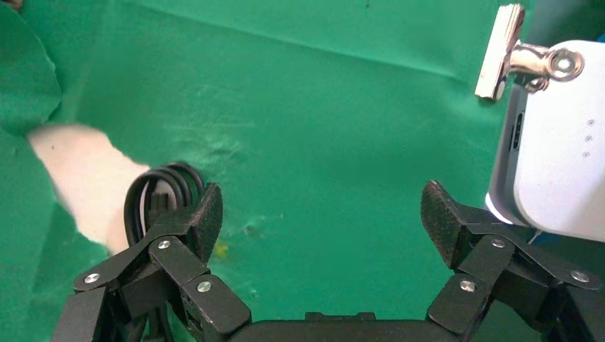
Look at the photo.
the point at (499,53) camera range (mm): 241
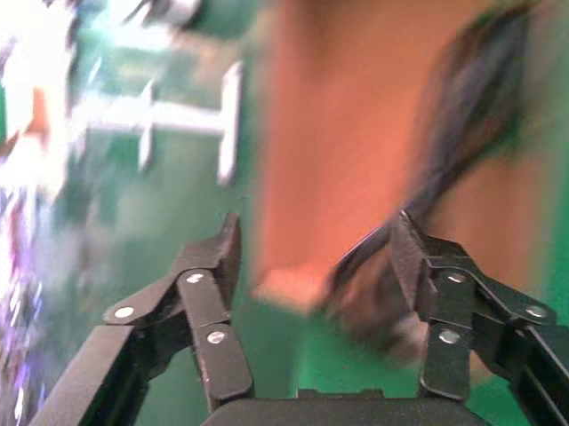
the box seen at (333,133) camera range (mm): 277
